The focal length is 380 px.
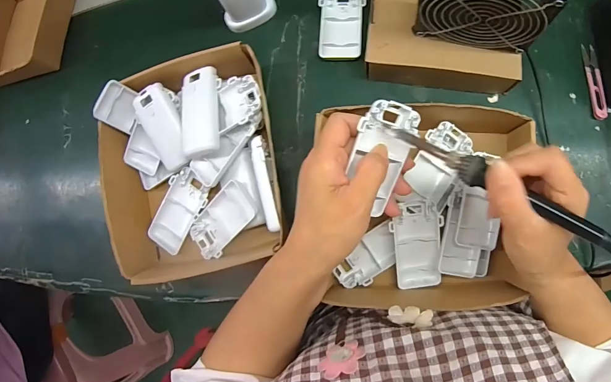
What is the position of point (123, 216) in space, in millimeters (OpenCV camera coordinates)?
(-209, 28, 399)

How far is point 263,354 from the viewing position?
0.323m

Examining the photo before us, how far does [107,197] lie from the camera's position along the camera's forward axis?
1.256 ft

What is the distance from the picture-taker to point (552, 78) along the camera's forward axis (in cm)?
37.6

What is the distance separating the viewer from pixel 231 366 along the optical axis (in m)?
0.337

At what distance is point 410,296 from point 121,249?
1.028 ft

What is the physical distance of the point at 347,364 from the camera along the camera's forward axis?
0.892 feet

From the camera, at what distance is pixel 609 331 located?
28.3 cm

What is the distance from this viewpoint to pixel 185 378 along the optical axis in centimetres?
35.8

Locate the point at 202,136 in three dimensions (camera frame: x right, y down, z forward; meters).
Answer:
(-0.106, -0.054, 0.376)

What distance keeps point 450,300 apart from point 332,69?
28.3 cm

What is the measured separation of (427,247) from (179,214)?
0.280 m

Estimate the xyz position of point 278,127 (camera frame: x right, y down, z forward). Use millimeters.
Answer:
(-31, -70, 429)

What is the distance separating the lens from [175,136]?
39.1 centimetres

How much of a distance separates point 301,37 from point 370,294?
11.84 inches

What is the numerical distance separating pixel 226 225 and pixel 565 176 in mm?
323

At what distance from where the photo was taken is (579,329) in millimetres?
287

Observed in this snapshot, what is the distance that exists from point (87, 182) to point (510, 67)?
54.1 centimetres
